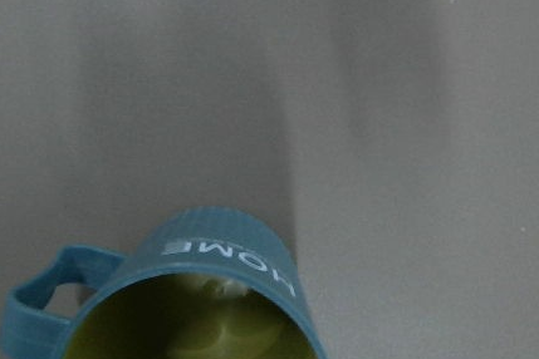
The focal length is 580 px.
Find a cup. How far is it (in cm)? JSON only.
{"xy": [194, 333], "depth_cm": 26.1}
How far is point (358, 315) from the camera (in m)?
0.258
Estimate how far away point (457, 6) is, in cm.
24.7
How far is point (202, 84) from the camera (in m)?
0.255
